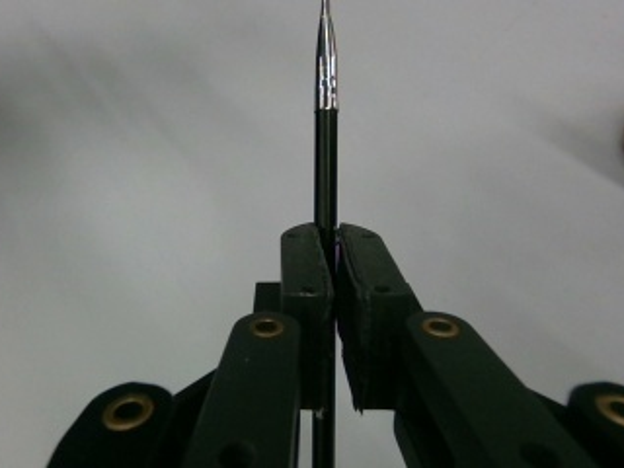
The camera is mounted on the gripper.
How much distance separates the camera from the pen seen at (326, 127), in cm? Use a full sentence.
The camera is separated from the pen seen at (326, 127) by 8.8 cm.
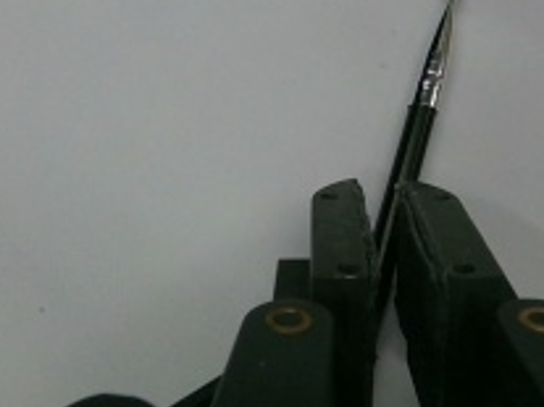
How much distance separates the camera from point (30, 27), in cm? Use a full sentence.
The camera is separated from point (30, 27) by 13.8 cm.
